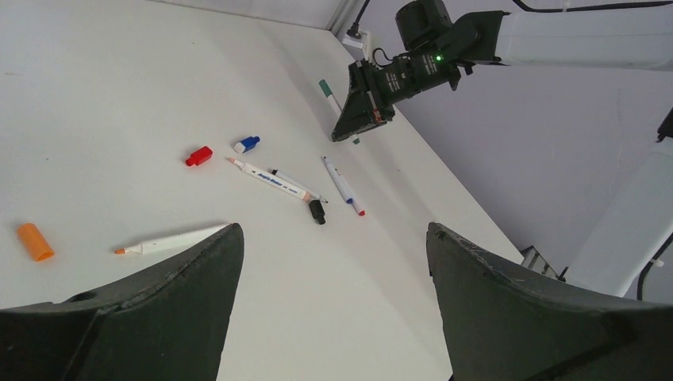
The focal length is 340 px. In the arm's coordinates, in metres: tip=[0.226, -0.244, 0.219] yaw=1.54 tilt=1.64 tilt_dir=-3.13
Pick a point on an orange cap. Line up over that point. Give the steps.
Orange cap: pixel (33, 241)
Going straight down, the gripper lands at: (204, 368)
Offset right in the picture ≈ -0.154 m
Offset up in the picture ≈ 0.065 m
Picture right, in the arm's axes = (cos(yaw), sin(yaw)) = (cos(1.54), sin(1.54)) = (0.031, 1.000)
Picture up, in the arm's axes = (-sin(yaw), cos(yaw)) = (-1.000, 0.031)
Move = offset right * picture right + offset up * picture up = -0.154 * (0.031, 1.000) + 0.065 * (-1.000, 0.031) = (-0.070, -0.152) m
Target = tip + move = (0.226, -0.244) + (-0.070, -0.152) = (0.156, -0.396) m
Length of the move = sqrt((-0.070)^2 + (-0.152)^2) = 0.167 m
Lined up before the move (within 0.02 m)? 0.167 >= 0.02, so no
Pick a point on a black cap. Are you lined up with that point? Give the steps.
Black cap: pixel (316, 205)
Going straight down, the gripper lands at: (204, 368)
Offset right in the picture ≈ 0.086 m
Offset up in the picture ≈ 0.208 m
Picture right, in the arm's axes = (cos(yaw), sin(yaw)) = (cos(1.54), sin(1.54)) = (0.031, 1.000)
Picture up, in the arm's axes = (-sin(yaw), cos(yaw)) = (-1.000, 0.031)
Move = offset right * picture right + offset up * picture up = 0.086 * (0.031, 1.000) + 0.208 * (-1.000, 0.031) = (-0.205, 0.092) m
Target = tip + move = (0.226, -0.244) + (-0.205, 0.092) = (0.021, -0.152) m
Length of the move = sqrt((-0.205)^2 + 0.092^2) = 0.225 m
Lined up (within 0.02 m)? 0.225 >= 0.02, so no
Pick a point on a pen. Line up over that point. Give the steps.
Pen: pixel (248, 168)
Going straight down, the gripper lands at: (204, 368)
Offset right in the picture ≈ -0.010 m, ignoring height (the point only appears right of the landing spot because of the viewpoint)
Offset up in the picture ≈ 0.230 m
Picture right, in the arm's axes = (cos(yaw), sin(yaw)) = (cos(1.54), sin(1.54)) = (0.031, 1.000)
Picture up, in the arm's axes = (-sin(yaw), cos(yaw)) = (-1.000, 0.031)
Move = offset right * picture right + offset up * picture up = -0.010 * (0.031, 1.000) + 0.230 * (-1.000, 0.031) = (-0.230, -0.003) m
Target = tip + move = (0.226, -0.244) + (-0.230, -0.003) = (-0.004, -0.247) m
Length of the move = sqrt((-0.230)^2 + (-0.003)^2) = 0.230 m
Lined up before the move (within 0.02 m)? 0.230 >= 0.02, so no
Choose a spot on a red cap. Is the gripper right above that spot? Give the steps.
Red cap: pixel (201, 155)
Going straight down, the gripper lands at: (204, 368)
Offset right in the picture ≈ -0.067 m
Offset up in the picture ≈ 0.216 m
Picture right, in the arm's axes = (cos(yaw), sin(yaw)) = (cos(1.54), sin(1.54)) = (0.031, 1.000)
Picture up, in the arm's axes = (-sin(yaw), cos(yaw)) = (-1.000, 0.031)
Move = offset right * picture right + offset up * picture up = -0.067 * (0.031, 1.000) + 0.216 * (-1.000, 0.031) = (-0.218, -0.060) m
Target = tip + move = (0.226, -0.244) + (-0.218, -0.060) = (0.008, -0.304) m
Length of the move = sqrt((-0.218)^2 + (-0.060)^2) = 0.226 m
Lined up (within 0.02 m)? 0.226 >= 0.02, so no
